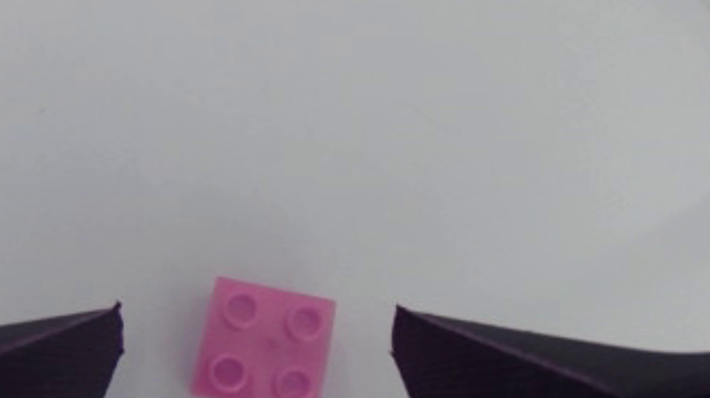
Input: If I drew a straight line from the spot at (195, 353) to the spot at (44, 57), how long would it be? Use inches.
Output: Best guess: 4.7 inches.
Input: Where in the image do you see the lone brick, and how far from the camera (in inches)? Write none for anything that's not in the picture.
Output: (265, 345), 4.6 inches
